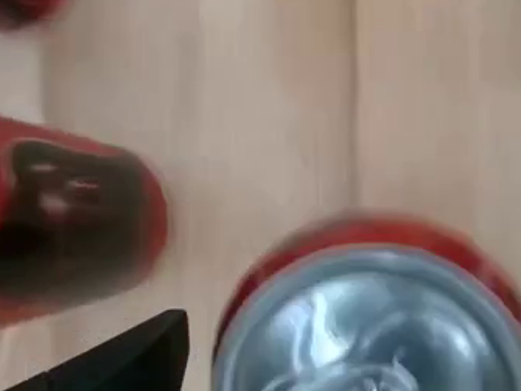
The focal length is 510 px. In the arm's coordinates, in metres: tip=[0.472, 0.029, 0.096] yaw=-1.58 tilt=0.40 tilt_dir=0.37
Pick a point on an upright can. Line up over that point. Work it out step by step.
Upright can: pixel (374, 377)
Where the gripper would land: (367, 325)
Gap right in the picture ≈ 0.003 m
Gap up in the picture ≈ -0.005 m
Picture right, in the arm's axes = (cos(yaw), sin(yaw)) = (cos(-1.58), sin(-1.58)) = (-0.009, -1.000)
Picture up, in the arm's axes = (-sin(yaw), cos(yaw)) = (1.000, -0.009)
Move = gap right × picture right + gap up × picture up = 0.003 × (-0.009, -1.000) + (-0.005) × (1.000, -0.009) = (-0.005, -0.003) m
Target = tip + move = (0.472, 0.029) + (-0.005, -0.003) = (0.467, 0.026) m
Distance to move = √((-0.005)² + (-0.003)²) = 0.006 m
Lined up before moving (within 0.02 m)? 0.006 < 0.02, so yes
